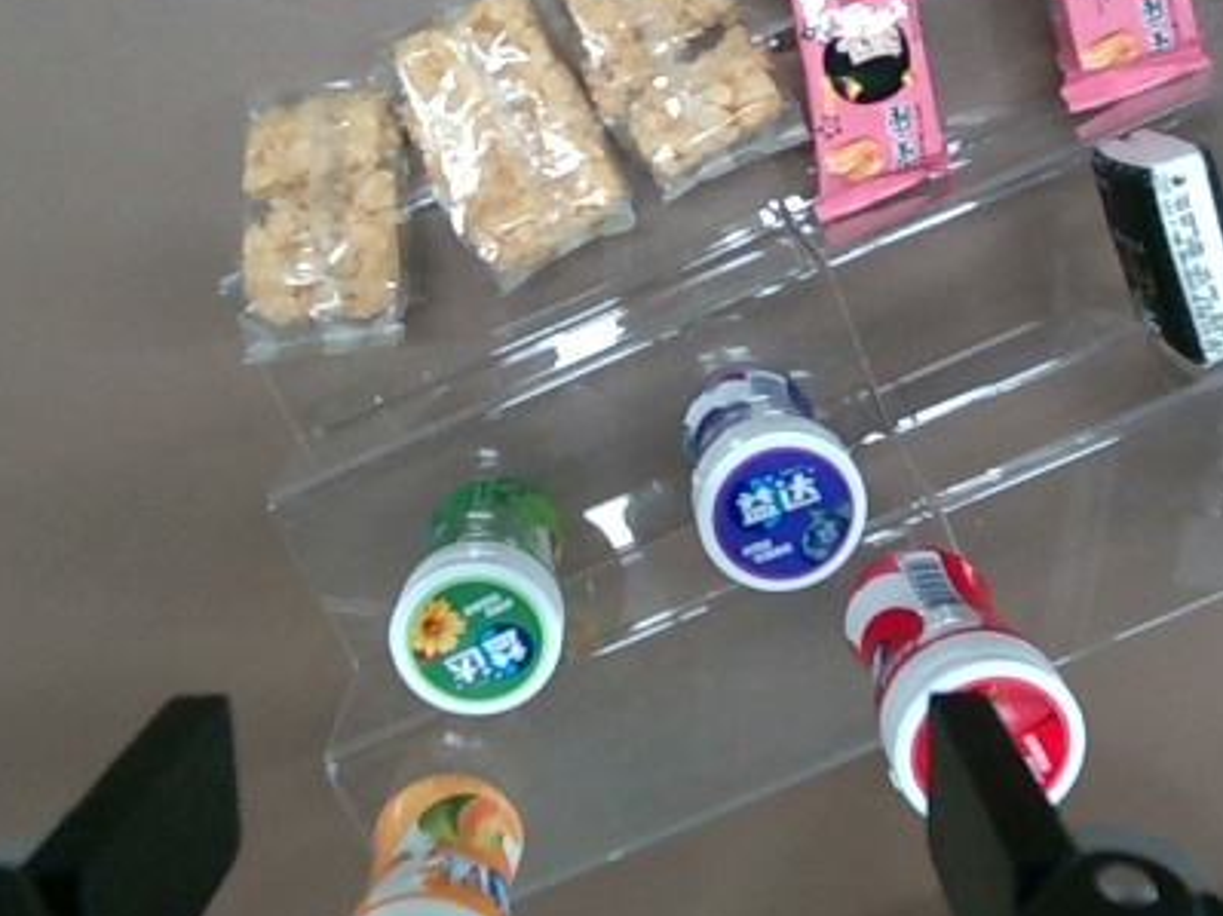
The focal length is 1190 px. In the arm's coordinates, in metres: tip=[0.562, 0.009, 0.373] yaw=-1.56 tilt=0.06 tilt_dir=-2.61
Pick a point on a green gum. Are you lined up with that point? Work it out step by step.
Green gum: pixel (476, 608)
Where the gripper would land: (621, 265)
Offset right in the picture ≈ -0.048 m
Offset up in the picture ≈ -0.083 m
Picture right, in the arm's axes = (cos(yaw), sin(yaw)) = (cos(-1.56), sin(-1.56)) = (0.011, -1.000)
Picture up, in the arm's axes = (-sin(yaw), cos(yaw)) = (1.000, 0.011)
Move = offset right * picture right + offset up * picture up = -0.048 * (0.011, -1.000) + (-0.083) * (1.000, 0.011) = (-0.084, 0.047) m
Target = tip + move = (0.562, 0.009) + (-0.084, 0.047) = (0.478, 0.056) m
Distance to move = sqrt((-0.084)^2 + 0.047^2) = 0.096 m
Lined up (within 0.02 m)? 0.096 >= 0.02, so no
